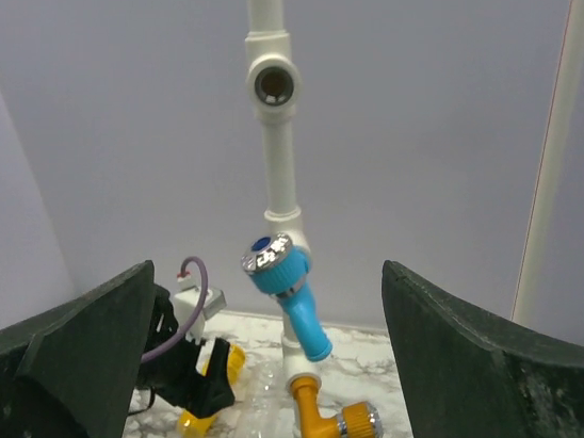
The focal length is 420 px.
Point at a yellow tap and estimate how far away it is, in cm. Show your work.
Position in the image: (356, 426)
Edges: (301, 424), (378, 419)
Size in pixels = √((378 - 301)² + (424 - 419)²) = 77 px
Real size ≈ 7.1 cm
Distance = focal length × real size / size in pixels = 420 × 7.1 / 77 = 38.7 cm
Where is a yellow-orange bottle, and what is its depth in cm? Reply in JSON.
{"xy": [192, 427], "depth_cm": 68.7}
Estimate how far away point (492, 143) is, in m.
0.698
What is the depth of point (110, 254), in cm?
102.3
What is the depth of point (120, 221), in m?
0.969
